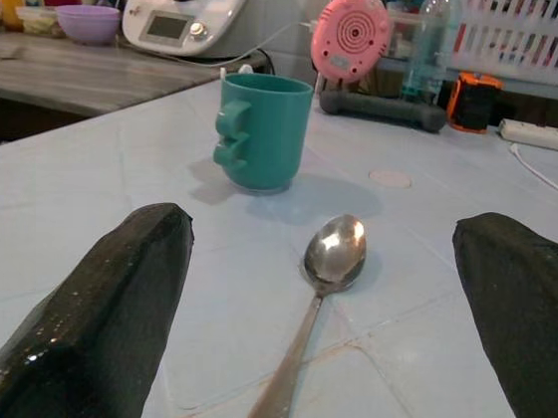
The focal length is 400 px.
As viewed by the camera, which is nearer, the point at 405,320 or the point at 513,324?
the point at 513,324

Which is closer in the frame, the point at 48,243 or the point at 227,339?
the point at 227,339

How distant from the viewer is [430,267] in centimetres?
29.3

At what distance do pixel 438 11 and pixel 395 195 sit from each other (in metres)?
0.429

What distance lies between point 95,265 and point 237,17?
3.284ft

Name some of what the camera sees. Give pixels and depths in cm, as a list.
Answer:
- spoon (333, 251): 24.6 cm

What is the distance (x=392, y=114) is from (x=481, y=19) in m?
0.226

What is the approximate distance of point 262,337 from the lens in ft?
0.707

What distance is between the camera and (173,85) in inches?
28.41

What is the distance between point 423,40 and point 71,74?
0.620 m

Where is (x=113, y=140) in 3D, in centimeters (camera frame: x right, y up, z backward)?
(-18.0, 7.5, -44.2)

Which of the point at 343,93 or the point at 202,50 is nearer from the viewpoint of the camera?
the point at 343,93

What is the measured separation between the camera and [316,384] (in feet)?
0.631

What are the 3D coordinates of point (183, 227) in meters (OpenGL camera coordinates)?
(-0.022, -0.004, -0.096)

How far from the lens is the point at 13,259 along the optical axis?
0.248m

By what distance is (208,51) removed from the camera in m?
0.914

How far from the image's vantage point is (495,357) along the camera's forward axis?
8.3 centimetres

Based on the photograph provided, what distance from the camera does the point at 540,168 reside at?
1.745ft
